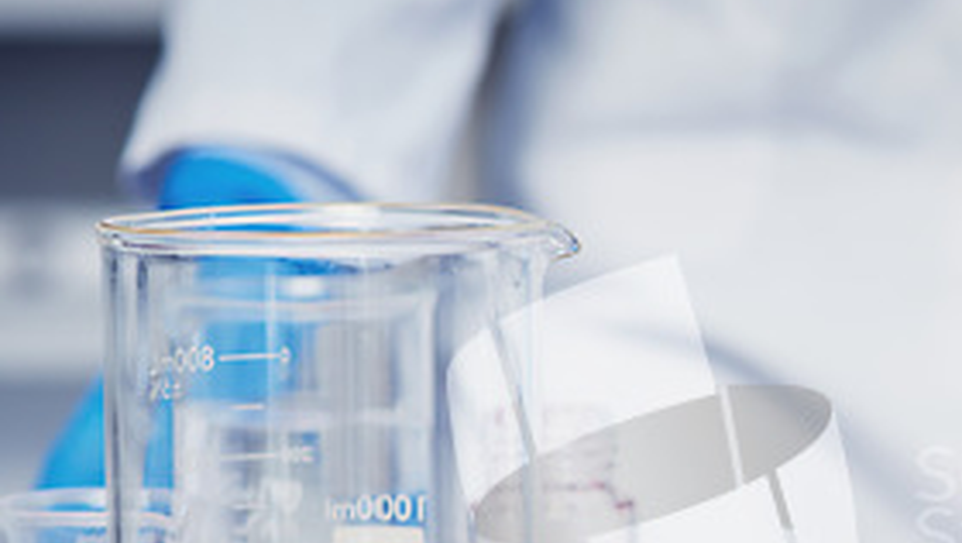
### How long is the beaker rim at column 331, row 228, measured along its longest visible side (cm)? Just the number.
11.1

